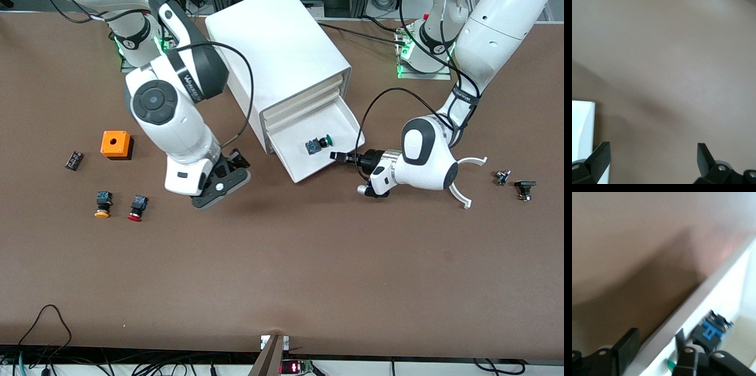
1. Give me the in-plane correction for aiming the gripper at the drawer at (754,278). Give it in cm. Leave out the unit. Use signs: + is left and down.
-13.8, -4.4
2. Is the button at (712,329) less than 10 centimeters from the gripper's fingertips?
yep
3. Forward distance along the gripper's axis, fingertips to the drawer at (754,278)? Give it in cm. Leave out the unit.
9.0
